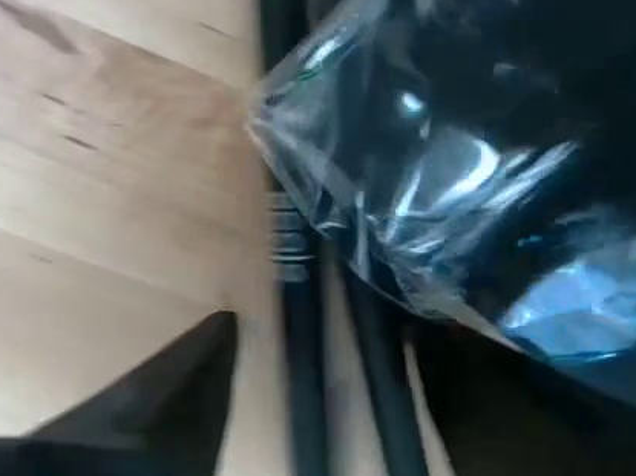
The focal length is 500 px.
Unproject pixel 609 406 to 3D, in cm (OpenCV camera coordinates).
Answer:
(3.8, 2.2, 6.7)

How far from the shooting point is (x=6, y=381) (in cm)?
9.4

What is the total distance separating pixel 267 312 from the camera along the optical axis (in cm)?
9.6

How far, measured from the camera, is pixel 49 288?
89mm

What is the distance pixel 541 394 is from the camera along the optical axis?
6.9 cm

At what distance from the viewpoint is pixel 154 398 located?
6.3cm

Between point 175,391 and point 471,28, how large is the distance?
7.1 centimetres

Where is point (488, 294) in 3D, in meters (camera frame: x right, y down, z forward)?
(0.030, 0.010, 0.089)

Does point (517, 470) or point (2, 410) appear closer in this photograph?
point (517, 470)

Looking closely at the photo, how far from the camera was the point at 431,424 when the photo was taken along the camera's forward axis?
109mm

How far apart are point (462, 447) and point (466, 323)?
2.1 cm

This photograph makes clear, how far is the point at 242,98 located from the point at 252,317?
0.041 meters

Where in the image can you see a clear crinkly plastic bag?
[531, 201]

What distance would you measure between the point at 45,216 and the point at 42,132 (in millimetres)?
15

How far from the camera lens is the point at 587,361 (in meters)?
0.092

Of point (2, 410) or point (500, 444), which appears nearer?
point (500, 444)

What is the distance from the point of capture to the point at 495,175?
8.5cm
